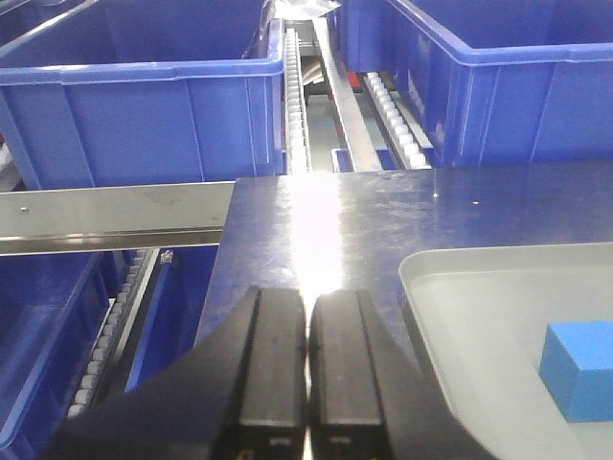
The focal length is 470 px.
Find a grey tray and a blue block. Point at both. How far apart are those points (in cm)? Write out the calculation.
Grey tray: at (484, 304), depth ≈ 34.1 cm
Blue block: at (578, 352), depth ≈ 21.7 cm
Difference across the image ≈ 0.7 cm
Depth difference = 34.1 - 21.7 = 12.4 cm
Distance = sqrt(difference across the image^2 + depth difference^2) = sqrt(0.7^2 + 12.4^2) = 12.4 cm
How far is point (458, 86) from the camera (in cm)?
54.1
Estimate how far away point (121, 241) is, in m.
0.643
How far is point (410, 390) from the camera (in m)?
0.078
